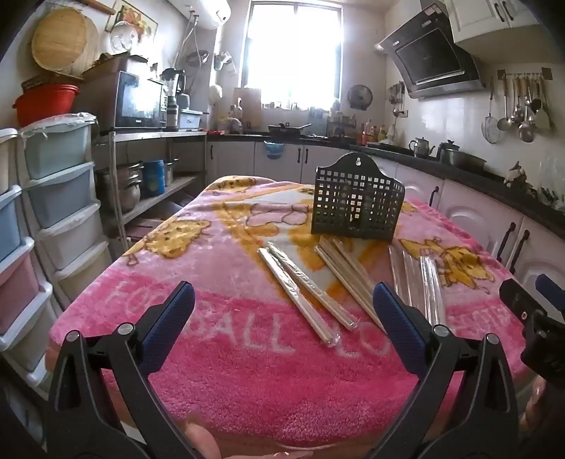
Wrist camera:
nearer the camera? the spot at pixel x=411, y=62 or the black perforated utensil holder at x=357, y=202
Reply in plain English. The black perforated utensil holder at x=357, y=202 is in front.
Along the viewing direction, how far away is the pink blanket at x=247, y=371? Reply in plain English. It's about 15.5 centimeters away.
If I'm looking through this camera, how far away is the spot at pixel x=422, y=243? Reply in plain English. Somewhere near 40.5 centimeters.
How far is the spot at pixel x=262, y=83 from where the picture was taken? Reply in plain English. Maybe 208.0 centimeters.
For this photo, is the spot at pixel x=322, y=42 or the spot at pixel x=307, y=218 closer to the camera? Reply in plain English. Should be the spot at pixel x=307, y=218.
